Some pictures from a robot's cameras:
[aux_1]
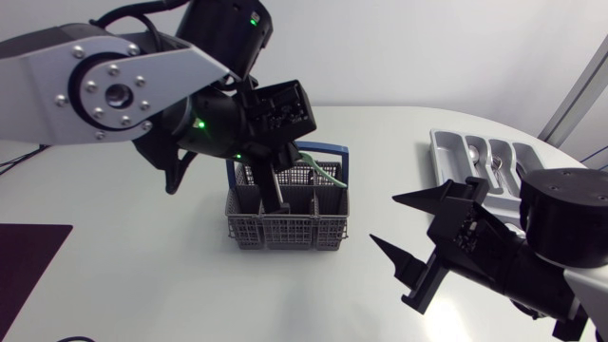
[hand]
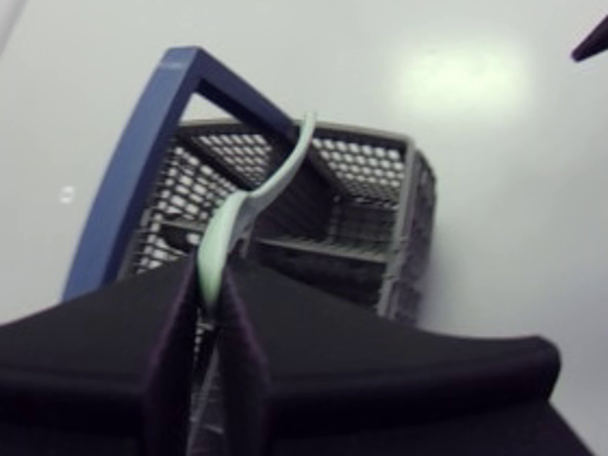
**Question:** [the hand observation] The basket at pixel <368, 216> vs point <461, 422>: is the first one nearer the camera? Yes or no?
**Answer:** No

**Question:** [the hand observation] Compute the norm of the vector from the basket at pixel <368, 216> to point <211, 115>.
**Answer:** 174mm

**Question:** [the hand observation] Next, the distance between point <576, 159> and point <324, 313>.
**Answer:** 306mm

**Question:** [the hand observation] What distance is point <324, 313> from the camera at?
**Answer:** 69mm

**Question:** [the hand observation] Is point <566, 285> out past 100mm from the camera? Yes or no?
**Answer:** Yes

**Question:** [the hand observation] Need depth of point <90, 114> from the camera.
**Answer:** 481mm

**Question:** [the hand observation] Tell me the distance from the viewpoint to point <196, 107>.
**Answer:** 430mm

